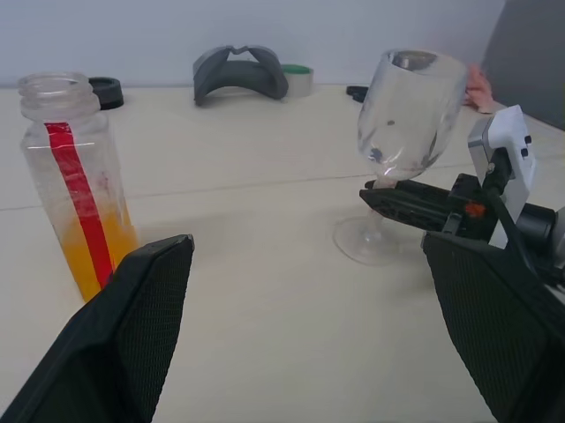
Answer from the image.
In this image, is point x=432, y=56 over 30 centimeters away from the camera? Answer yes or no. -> no
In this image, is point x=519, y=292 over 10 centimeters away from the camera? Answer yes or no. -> no
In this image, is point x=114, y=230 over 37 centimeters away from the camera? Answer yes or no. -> no
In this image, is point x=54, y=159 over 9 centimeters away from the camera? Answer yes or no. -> yes
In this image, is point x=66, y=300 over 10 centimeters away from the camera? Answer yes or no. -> yes
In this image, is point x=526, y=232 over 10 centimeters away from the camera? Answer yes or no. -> yes
